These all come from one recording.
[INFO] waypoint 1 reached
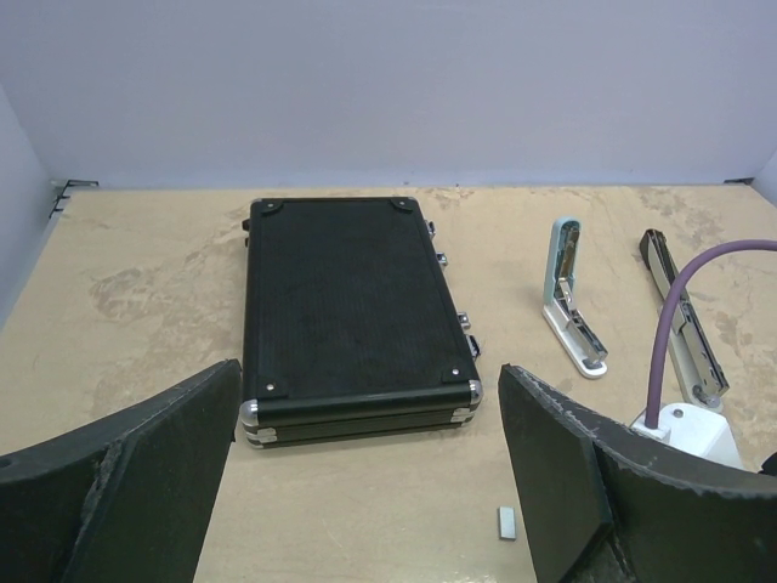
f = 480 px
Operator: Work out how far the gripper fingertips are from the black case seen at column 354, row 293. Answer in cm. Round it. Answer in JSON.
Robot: {"estimate_cm": 32}
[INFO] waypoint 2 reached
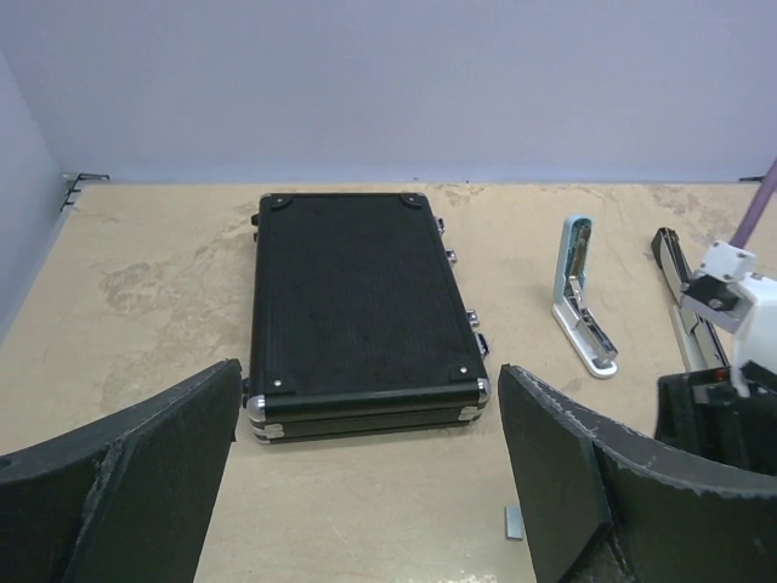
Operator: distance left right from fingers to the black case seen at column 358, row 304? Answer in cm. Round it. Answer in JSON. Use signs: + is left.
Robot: {"left_cm": 3}
